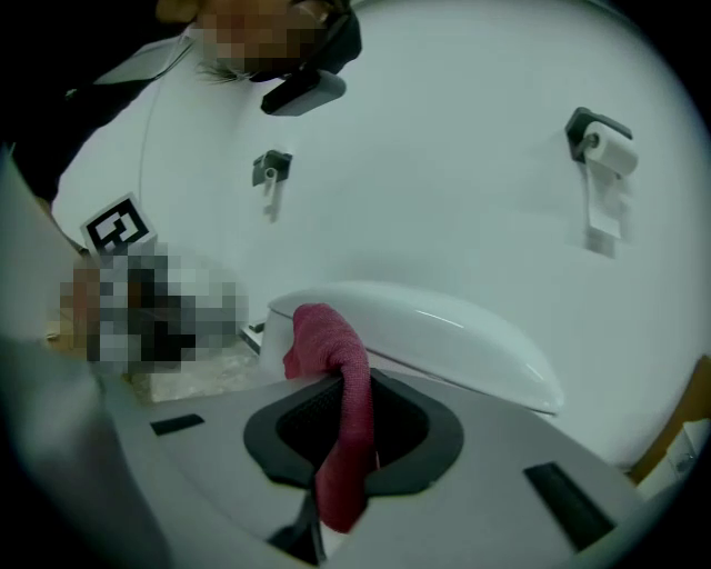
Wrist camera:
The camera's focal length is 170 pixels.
farther from camera (the pink cloth at pixel <357, 411> vs pixel <234, 243>): Pixel <234, 243>.
sensor-to-pixel <324, 186> distance: 53 cm.
pixel <396, 241> depth estimate: 43 cm.
pixel <434, 275> distance to camera: 38 cm.
camera-to-pixel <310, 172> distance: 56 cm.
